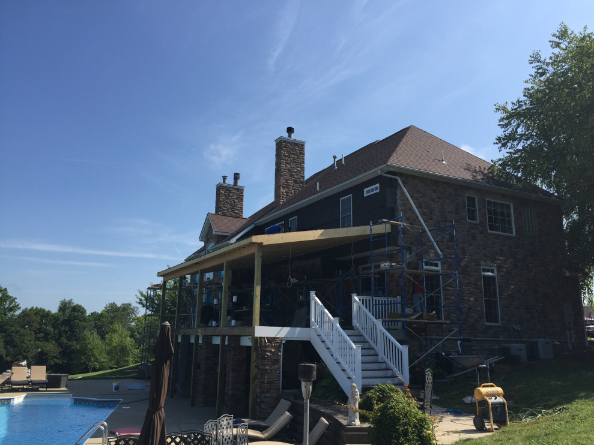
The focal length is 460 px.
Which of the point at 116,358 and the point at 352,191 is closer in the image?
the point at 352,191

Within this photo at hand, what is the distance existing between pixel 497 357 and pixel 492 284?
317 centimetres

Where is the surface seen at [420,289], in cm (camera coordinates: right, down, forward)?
(431, 236, 1608)

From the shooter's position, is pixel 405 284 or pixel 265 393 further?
pixel 405 284

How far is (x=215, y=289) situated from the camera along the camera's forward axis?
2500cm

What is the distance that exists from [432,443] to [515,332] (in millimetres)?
11728

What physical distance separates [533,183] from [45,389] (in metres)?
26.7

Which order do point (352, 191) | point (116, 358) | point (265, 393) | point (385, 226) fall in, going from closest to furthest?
point (265, 393)
point (385, 226)
point (352, 191)
point (116, 358)

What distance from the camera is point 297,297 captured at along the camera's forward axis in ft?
67.4

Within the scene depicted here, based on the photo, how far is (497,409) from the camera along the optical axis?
31.7 ft

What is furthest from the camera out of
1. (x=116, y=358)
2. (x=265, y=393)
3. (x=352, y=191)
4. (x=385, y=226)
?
(x=116, y=358)

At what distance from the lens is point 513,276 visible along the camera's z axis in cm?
1852

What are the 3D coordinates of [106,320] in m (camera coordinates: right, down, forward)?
(-32.02, 16.46, 77.04)

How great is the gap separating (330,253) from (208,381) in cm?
690

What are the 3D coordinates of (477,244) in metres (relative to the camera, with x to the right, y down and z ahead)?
(6.95, 0.85, 17.74)

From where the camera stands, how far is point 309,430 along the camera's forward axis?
10.9 metres

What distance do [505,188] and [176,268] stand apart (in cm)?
1452

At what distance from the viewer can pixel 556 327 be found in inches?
759

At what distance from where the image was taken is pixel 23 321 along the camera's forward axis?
6110 centimetres

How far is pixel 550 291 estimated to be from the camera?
19.6m

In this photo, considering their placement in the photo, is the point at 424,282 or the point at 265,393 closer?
the point at 265,393

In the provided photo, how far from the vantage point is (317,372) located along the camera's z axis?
13.3 m

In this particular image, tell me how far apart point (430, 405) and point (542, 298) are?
11.0 metres
